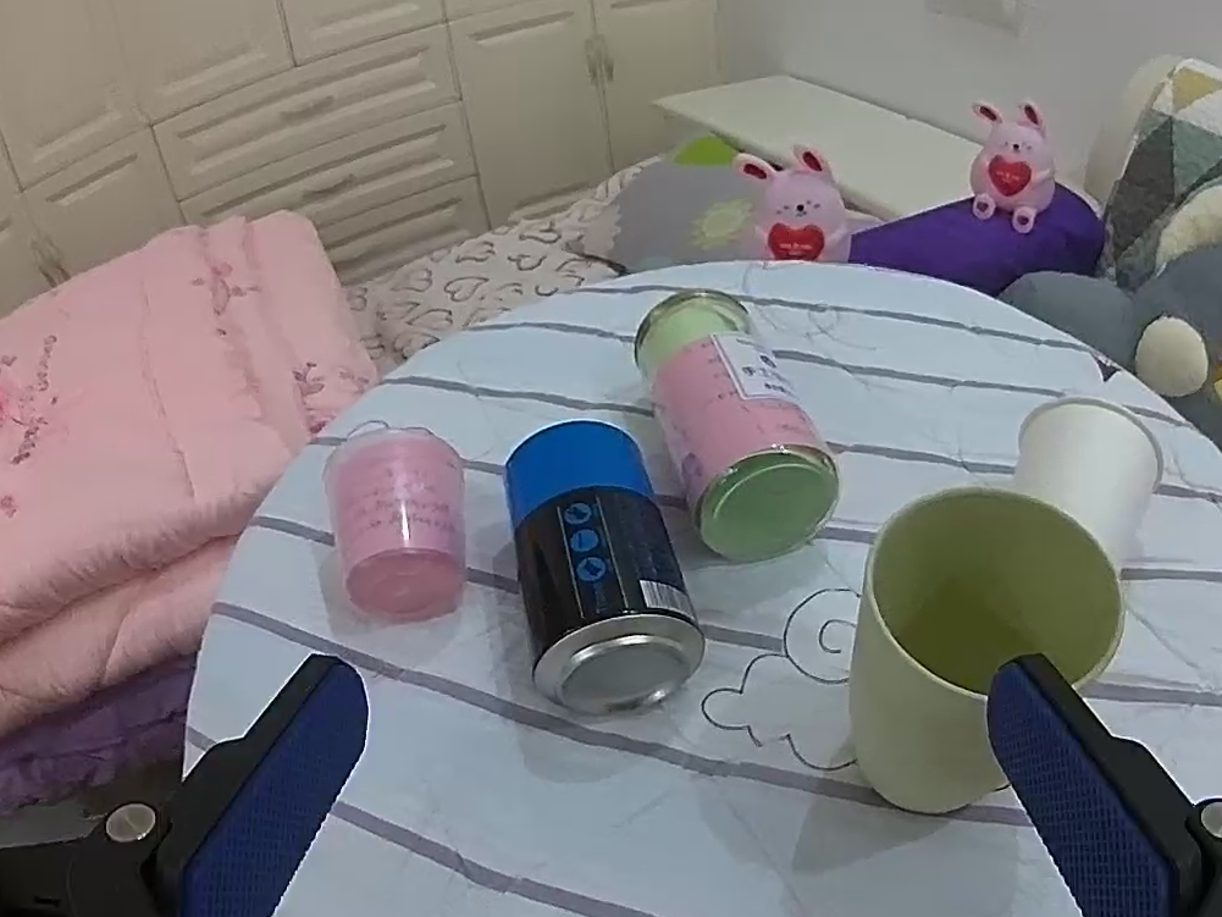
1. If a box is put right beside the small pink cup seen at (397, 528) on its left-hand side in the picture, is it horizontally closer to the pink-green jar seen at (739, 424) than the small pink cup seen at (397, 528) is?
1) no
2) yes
1
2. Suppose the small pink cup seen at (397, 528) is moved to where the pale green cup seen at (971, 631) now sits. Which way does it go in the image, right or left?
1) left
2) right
2
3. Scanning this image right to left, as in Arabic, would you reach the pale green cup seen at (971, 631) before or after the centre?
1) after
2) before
2
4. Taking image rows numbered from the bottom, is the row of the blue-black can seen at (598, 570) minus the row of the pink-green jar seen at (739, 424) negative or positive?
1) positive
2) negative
2
